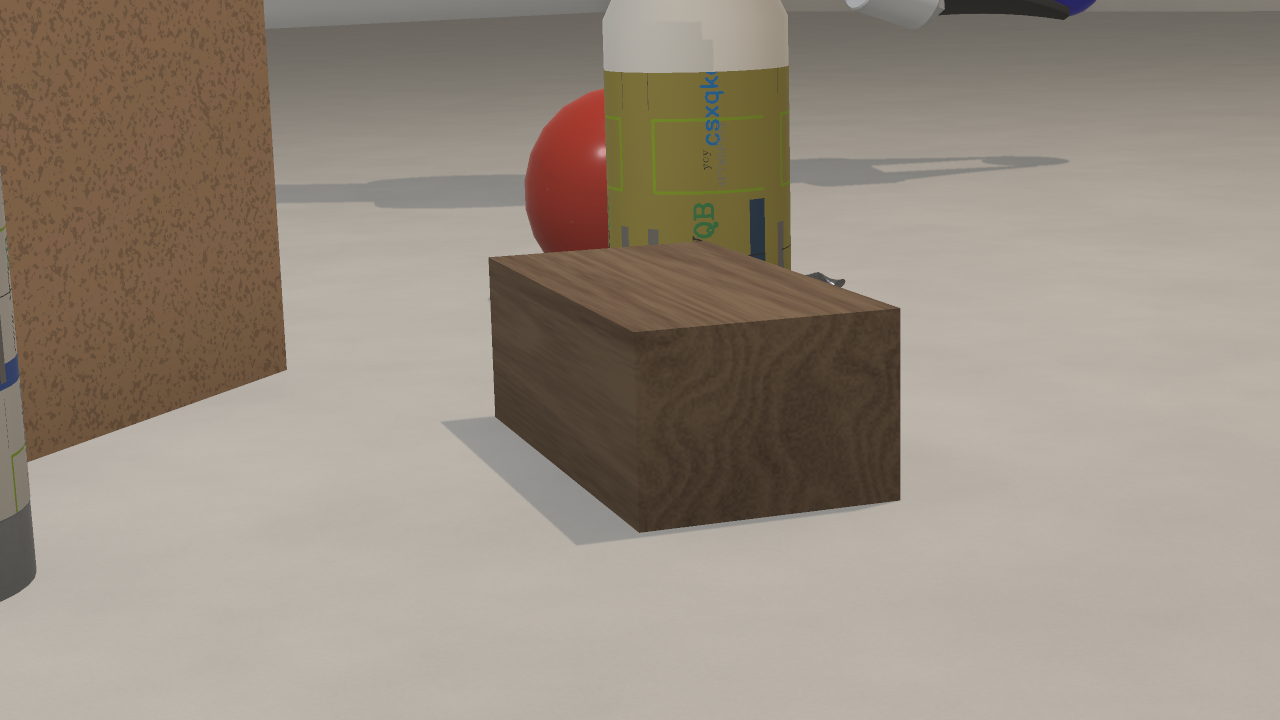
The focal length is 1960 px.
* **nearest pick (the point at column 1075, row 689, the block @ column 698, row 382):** the point at column 1075, row 689
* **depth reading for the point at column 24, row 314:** 0.46 m
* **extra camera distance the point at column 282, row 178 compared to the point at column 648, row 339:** 0.71 m
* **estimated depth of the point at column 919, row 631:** 0.33 m
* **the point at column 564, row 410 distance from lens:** 0.44 m
